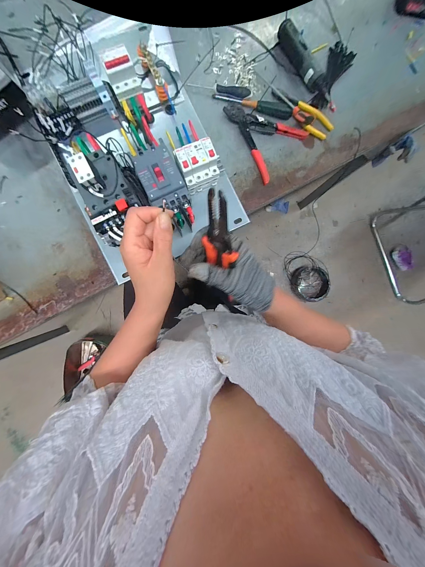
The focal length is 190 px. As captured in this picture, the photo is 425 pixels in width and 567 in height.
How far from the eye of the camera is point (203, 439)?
0.159 m

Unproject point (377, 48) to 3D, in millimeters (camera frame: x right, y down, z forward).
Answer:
(424, -603, 496)

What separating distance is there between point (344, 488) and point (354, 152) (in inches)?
24.74

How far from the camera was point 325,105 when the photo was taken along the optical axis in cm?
46.8

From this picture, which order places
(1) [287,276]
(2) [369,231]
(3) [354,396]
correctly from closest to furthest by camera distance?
(3) [354,396] → (1) [287,276] → (2) [369,231]

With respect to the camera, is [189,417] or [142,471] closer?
[142,471]

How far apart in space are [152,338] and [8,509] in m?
0.177

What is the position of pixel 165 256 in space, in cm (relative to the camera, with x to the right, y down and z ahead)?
(-5.6, -3.2, 22.9)

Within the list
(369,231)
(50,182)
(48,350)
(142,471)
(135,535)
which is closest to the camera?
(135,535)

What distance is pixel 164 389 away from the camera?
18.6cm

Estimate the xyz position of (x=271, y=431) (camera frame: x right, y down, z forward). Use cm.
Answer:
(5.0, 12.4, 16.3)

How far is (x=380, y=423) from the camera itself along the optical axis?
152mm

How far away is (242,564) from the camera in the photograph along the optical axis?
108 millimetres

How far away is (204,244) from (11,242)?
0.474 meters

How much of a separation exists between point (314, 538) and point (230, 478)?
5.5cm

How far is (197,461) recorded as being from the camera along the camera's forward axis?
5.83 inches

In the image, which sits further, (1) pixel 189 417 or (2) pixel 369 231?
(2) pixel 369 231

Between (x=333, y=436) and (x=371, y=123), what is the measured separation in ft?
2.245

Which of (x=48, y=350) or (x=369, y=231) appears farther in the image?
(x=48, y=350)

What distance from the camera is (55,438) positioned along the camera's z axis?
19.7 cm

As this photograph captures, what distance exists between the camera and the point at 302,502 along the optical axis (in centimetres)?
12.5

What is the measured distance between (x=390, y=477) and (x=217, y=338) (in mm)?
175

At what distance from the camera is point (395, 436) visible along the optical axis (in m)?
0.144
